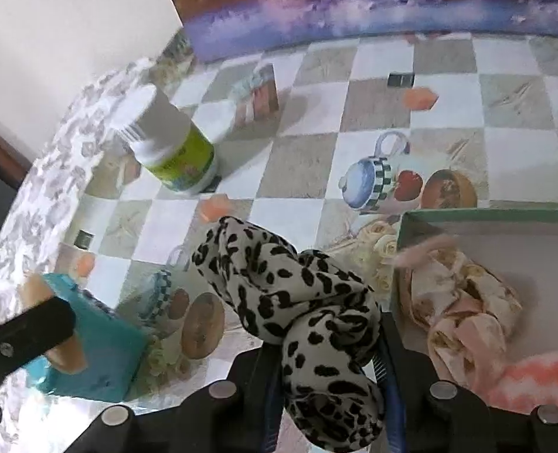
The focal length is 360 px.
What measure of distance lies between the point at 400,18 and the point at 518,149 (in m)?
0.200

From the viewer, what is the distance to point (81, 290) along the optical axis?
23.9cm

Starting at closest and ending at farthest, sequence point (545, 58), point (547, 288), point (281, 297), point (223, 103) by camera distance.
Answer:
point (281, 297)
point (547, 288)
point (545, 58)
point (223, 103)

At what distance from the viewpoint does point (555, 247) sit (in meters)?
0.178

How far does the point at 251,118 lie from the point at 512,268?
277 millimetres

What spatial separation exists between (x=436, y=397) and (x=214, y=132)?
34.7 centimetres

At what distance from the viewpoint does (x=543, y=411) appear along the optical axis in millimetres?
56

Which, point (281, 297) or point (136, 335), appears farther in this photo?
point (136, 335)

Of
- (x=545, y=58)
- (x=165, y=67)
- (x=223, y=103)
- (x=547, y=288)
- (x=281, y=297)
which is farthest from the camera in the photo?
(x=165, y=67)

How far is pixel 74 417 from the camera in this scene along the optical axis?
0.274 meters

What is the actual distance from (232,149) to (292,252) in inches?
10.05

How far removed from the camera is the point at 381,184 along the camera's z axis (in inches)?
10.13

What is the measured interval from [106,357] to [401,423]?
23.7 centimetres

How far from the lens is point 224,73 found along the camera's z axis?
0.427m

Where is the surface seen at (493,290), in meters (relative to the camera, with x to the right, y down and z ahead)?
(0.114, 0.035, 0.166)

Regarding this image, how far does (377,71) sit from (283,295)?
291 mm

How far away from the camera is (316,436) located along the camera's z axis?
0.092 metres

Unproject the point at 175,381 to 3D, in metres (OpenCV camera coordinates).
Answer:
(-0.082, 0.118, 0.252)

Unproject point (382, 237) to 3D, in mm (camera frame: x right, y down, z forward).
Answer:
(70, 8, 238)

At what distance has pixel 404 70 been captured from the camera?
0.997 ft

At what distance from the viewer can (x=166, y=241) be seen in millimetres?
324

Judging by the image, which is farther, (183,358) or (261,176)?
(261,176)

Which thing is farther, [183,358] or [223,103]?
[223,103]
